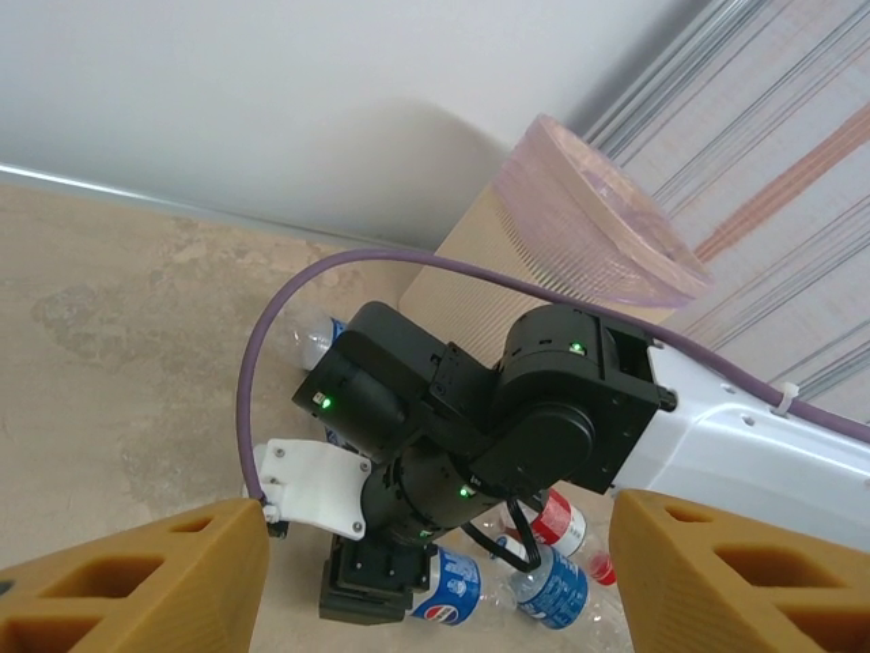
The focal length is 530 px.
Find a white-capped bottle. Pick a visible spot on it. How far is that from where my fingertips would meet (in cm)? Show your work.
Where the fingertips would meet: pixel (434, 516), depth ≈ 9.4 cm
White-capped bottle: pixel (306, 332), depth ≈ 50.4 cm
Forward = object depth - fingertip depth = 50.4 - 9.4 = 41.0 cm
Right of the fingertips ≈ -11.8 cm
Down from the fingertips ≈ -2.5 cm
Total distance = √(forward² + right² + down²) = √(41.0² + (-11.8)² + (-2.5)²) = 42.7 cm
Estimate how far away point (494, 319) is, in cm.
58.1
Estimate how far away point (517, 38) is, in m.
0.717
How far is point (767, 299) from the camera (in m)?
0.713
